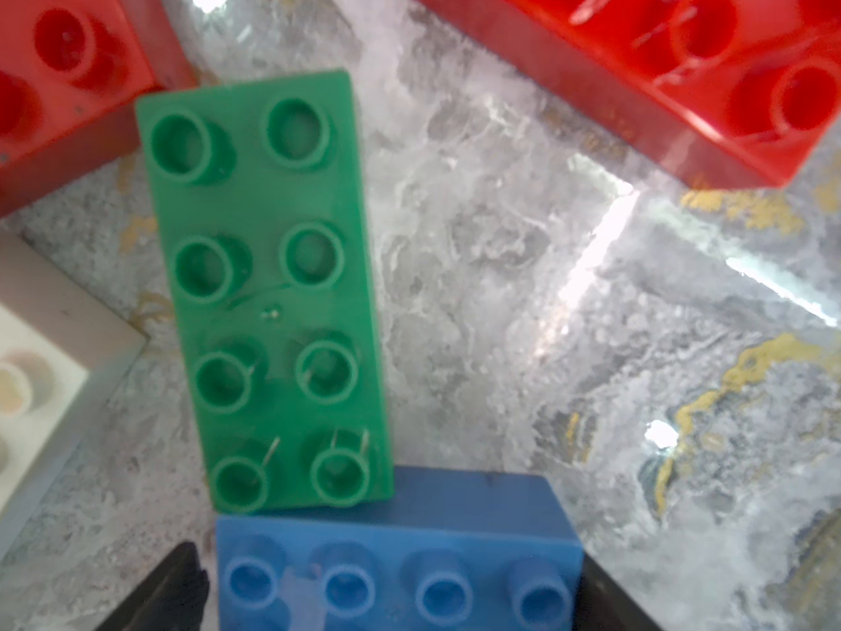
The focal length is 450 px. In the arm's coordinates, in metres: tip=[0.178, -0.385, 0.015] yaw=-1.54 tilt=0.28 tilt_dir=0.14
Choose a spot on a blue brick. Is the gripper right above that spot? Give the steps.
Blue brick: pixel (418, 591)
Going straight down, the gripper lands at: (376, 559)
Error right in the image ≈ 0.007 m
Error up in the image ≈ 0.011 m, ignoring height (the point only appears below the landing spot because of the viewpoint)
Image right, in the arm's axes = (cos(yaw), sin(yaw)) = (cos(-1.54), sin(-1.54)) = (0.031, -1.000)
Image up, in the arm's axes = (-sin(yaw), cos(yaw)) = (1.000, 0.031)
Move = error right · image right + error up · image up = 0.007 · (0.031, -1.000) + 0.011 · (1.000, 0.031) = (0.011, -0.007) m
Goal = tip + move = (0.178, -0.385) + (0.011, -0.007) = (0.189, -0.392) m
Length of the move = √(0.011² + (-0.007)²) = 0.013 m
Lined up (within 0.02 m)? 0.013 < 0.02, so yes
